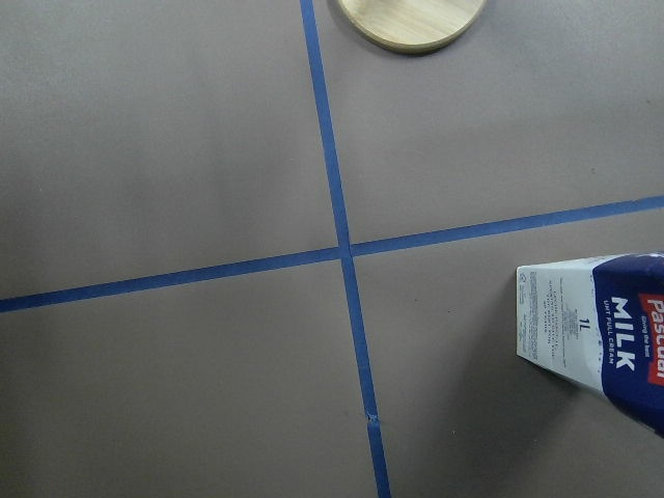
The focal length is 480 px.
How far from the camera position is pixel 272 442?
37.7 centimetres

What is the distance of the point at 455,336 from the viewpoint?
380 mm

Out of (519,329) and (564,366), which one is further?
(519,329)

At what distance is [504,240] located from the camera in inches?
15.03

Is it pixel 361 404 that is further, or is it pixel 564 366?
pixel 361 404

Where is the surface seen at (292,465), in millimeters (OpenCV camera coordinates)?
(-32, 167, 377)

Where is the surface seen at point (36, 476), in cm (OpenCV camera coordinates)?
(-23.1, 17.6, 37.5)

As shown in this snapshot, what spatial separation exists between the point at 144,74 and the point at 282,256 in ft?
0.596

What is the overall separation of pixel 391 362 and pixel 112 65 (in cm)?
32.3

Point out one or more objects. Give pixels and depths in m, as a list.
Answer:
- milk [602,332]: 0.271 m

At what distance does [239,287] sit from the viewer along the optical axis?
380mm

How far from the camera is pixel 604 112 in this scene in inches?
15.10

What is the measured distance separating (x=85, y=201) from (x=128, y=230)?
0.134ft

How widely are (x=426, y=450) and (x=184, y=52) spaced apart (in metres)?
0.368

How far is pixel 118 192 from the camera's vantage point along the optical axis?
0.380 metres

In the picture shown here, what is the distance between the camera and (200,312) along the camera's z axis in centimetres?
37.9

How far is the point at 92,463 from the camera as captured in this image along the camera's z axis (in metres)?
0.376

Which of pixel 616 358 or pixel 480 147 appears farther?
pixel 480 147
